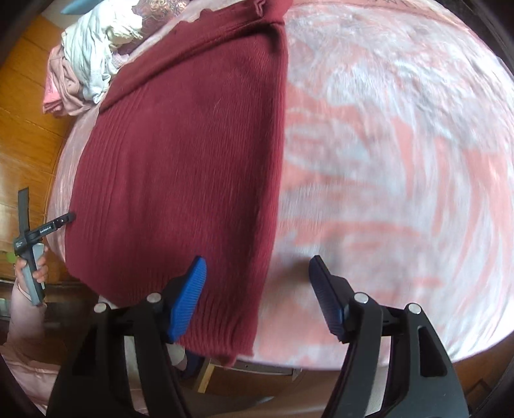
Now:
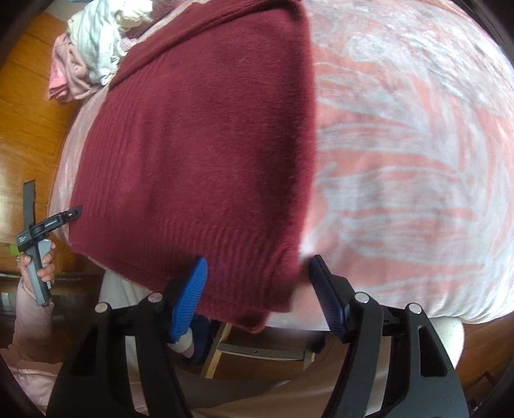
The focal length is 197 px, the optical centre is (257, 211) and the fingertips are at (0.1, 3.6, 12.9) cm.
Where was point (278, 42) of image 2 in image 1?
[252, 84]
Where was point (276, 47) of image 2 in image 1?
[250, 91]
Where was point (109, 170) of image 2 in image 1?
[99, 206]
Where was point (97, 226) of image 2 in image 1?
[91, 260]
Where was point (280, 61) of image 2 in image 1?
[252, 110]
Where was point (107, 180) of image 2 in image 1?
[98, 216]
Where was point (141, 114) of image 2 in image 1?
[126, 153]
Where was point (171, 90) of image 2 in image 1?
[152, 131]
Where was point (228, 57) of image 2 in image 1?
[205, 99]
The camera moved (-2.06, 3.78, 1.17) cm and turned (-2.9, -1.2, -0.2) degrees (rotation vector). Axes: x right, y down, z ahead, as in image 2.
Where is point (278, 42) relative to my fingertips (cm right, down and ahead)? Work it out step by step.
Match in image 1: (252, 84)
Lens distortion: too large to triangulate
Depth: about 14.0 cm
Right of the camera: about 2.0 cm
Down from the camera: about -16.6 cm
Offset = (right, down, depth) - fingertips = (2.0, -16.6, 14.0) - (0.1, 3.6, 12.9) = (1.9, -20.2, 1.1) cm
If I closed now, would that point be between the fingertips? no
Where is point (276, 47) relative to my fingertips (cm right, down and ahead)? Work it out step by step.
Match in image 1: (250, 91)
Lens distortion: too large to triangulate
Depth: about 13.9 cm
Right of the camera: about 1.7 cm
Down from the camera: about -15.5 cm
Offset = (right, down, depth) - fingertips = (1.7, -15.5, 13.9) - (0.1, 3.6, 12.9) = (1.6, -19.1, 1.0) cm
If I closed now, would that point be between the fingertips? no
